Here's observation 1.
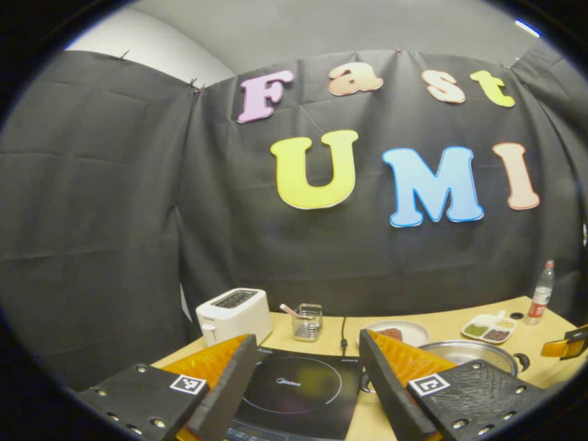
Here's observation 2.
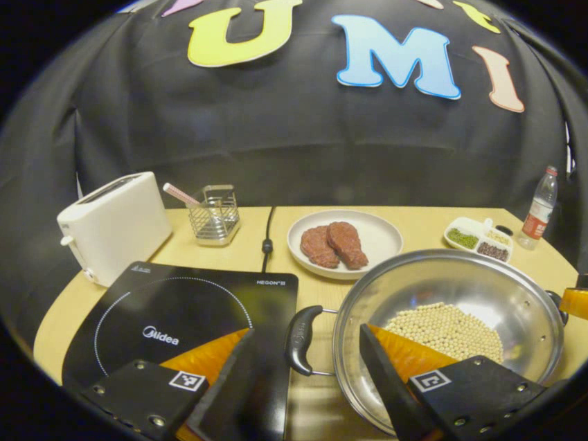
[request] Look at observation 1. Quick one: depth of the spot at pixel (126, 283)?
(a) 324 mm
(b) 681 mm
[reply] (b) 681 mm
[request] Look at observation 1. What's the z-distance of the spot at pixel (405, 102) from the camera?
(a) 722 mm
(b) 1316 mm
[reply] (a) 722 mm
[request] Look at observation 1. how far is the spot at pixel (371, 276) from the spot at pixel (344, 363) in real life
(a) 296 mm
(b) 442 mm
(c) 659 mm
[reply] (b) 442 mm
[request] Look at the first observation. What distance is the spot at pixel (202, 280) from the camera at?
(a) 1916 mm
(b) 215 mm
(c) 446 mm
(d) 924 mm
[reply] (d) 924 mm
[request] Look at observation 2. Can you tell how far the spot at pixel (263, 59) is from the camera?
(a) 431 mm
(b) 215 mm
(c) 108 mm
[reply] (a) 431 mm
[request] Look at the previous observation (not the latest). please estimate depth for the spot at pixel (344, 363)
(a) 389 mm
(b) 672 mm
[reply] (a) 389 mm
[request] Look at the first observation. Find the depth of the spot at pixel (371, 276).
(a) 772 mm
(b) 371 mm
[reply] (a) 772 mm
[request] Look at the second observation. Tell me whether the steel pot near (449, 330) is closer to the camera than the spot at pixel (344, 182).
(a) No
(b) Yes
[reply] (b) Yes
